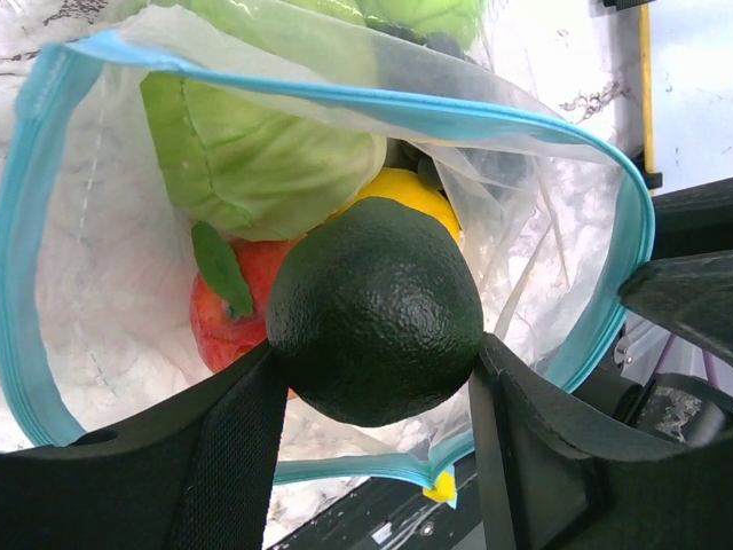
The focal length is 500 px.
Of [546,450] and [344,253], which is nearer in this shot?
[546,450]

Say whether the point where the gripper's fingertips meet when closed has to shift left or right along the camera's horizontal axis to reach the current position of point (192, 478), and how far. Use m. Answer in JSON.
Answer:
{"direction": "left", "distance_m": 0.031}

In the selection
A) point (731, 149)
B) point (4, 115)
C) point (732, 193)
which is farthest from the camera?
point (731, 149)

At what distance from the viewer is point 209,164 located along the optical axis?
6.08 inches

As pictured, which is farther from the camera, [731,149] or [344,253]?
[731,149]

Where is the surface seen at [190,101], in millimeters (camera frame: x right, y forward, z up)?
(-49, 144, 49)

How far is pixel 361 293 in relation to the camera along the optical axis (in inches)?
4.27

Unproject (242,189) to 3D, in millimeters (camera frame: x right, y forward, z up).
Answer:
(-39, 162, 27)

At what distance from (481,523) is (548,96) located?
14.14 inches

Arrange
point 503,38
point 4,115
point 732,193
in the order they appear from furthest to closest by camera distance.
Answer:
point 503,38
point 4,115
point 732,193

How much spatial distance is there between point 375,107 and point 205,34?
0.189 feet

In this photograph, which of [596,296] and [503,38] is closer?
[596,296]

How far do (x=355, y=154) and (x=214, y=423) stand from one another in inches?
4.23

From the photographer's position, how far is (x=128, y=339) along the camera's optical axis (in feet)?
0.744

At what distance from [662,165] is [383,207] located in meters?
0.383

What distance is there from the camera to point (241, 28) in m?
0.144

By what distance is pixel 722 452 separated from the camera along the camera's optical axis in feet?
0.120

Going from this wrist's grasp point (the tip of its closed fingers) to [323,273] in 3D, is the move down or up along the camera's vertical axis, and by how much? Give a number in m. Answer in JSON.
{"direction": "up", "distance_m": 0.021}

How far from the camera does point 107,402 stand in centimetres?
22.8

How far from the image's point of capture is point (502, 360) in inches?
4.58

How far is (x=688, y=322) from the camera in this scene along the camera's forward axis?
106 mm

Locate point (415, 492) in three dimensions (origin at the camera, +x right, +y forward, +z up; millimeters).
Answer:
(37, 368, -163)

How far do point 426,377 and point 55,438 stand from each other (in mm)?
104

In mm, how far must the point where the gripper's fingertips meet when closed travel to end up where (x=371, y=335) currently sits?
42

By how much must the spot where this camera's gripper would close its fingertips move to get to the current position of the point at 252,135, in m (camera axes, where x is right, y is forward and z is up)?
(-0.038, 0.002, 0.062)

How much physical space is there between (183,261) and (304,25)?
0.404 feet

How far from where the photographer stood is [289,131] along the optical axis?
155mm
